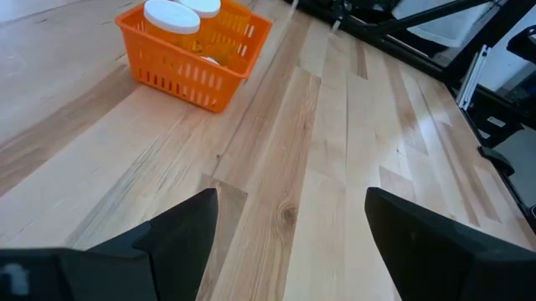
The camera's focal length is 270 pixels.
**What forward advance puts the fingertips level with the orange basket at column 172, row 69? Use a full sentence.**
The forward offset of the orange basket at column 172, row 69 from the gripper's fingertips along the approach axis is 14.5 cm.

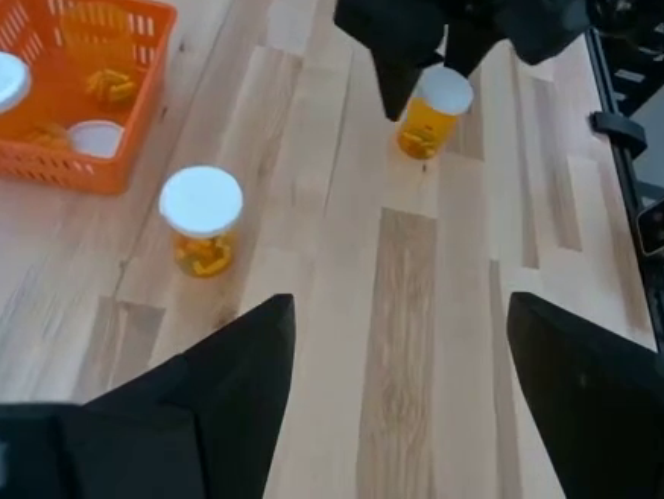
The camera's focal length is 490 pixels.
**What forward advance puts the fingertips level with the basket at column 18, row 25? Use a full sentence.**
The forward offset of the basket at column 18, row 25 from the gripper's fingertips along the approach axis is 27.5 cm.

